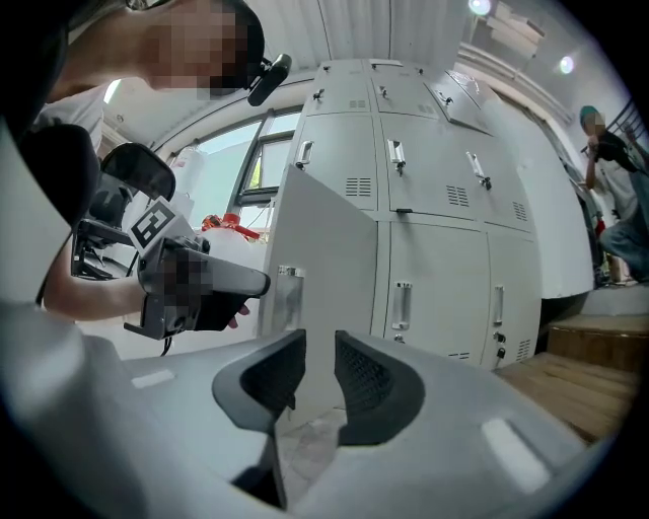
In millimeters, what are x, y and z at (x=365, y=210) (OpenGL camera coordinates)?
(108, 120, -371)

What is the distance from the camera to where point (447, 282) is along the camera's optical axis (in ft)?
0.987

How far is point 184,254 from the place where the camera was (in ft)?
0.373

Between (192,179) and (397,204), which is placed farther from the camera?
(192,179)

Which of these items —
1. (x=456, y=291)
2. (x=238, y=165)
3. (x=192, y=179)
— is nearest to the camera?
(x=456, y=291)

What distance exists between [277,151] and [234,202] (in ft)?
2.481

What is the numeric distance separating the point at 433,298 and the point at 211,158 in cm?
273.3

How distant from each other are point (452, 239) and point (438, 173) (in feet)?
0.660

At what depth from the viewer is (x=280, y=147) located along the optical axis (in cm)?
147.8

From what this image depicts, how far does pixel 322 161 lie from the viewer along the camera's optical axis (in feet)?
1.391

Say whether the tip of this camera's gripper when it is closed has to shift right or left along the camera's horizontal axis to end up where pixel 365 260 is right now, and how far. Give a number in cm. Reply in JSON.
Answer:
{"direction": "right", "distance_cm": 9.5}

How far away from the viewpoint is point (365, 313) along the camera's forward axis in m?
0.305

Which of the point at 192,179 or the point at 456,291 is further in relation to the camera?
the point at 192,179

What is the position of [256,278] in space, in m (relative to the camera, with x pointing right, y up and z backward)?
(-0.063, -0.019, -0.136)

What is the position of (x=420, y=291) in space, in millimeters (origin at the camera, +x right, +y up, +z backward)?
(222, -78, -312)

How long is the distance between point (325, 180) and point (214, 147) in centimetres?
254.6

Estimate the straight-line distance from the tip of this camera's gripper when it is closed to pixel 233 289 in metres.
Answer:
0.082

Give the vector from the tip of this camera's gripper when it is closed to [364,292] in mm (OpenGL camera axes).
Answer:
(92, -19, -198)

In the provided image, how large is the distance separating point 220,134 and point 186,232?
294.2 cm

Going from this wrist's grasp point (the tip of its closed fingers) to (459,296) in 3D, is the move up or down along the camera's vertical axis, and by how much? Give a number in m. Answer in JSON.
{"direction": "down", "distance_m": 0.040}

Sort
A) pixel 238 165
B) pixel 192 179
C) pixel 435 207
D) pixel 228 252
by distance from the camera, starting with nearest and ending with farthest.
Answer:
pixel 435 207 → pixel 228 252 → pixel 192 179 → pixel 238 165

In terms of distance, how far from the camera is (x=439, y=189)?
0.341m

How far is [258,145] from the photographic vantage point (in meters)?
1.472

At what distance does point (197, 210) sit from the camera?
1.491 metres

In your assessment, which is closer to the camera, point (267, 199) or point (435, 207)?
point (435, 207)

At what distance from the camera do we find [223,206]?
138.8 centimetres

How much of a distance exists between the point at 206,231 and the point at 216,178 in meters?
1.704
